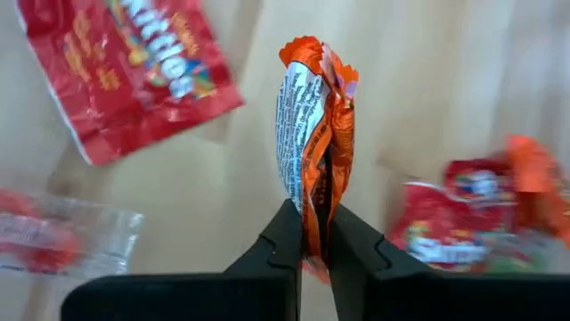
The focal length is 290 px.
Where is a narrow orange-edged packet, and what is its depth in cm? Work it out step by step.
Location: (315, 99)
Edge pixels: (307, 262), (320, 41)
Span in pixels = √((320 - 307)² + (262 - 41)²) = 221 px
Physical span ≈ 6.7 cm
Depth = focal length × physical span / span in pixels = 290 × 6.7 / 221 = 8.8 cm
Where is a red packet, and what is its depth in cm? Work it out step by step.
Location: (129, 54)
Edge pixels: (50, 87), (206, 20)
Span in pixels = √((206 - 50)² + (87 - 20)²) = 170 px
Physical span ≈ 7.2 cm
Depth = focal length × physical span / span in pixels = 290 × 7.2 / 170 = 12.3 cm
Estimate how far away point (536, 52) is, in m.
0.22
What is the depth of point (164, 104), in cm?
13.1
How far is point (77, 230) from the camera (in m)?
0.12
